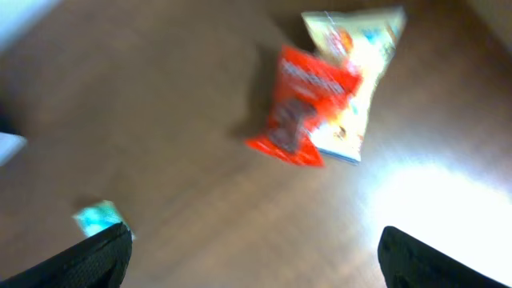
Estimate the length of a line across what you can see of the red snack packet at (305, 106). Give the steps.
Real size: about 14.4 cm
Edges: (284, 160), (323, 61)
Size in pixels = sqrt((323 - 284)^2 + (160 - 61)^2) = 106 px
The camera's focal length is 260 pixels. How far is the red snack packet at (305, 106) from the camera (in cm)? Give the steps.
Depth = focal length * real size / size in pixels = 260 * 14.4 / 106 = 35.3 cm
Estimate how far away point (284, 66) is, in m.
0.362
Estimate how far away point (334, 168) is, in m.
0.413
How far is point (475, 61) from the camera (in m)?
0.399
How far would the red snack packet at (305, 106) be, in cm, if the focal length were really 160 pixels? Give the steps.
Depth = focal length * real size / size in pixels = 160 * 14.4 / 106 = 21.7 cm
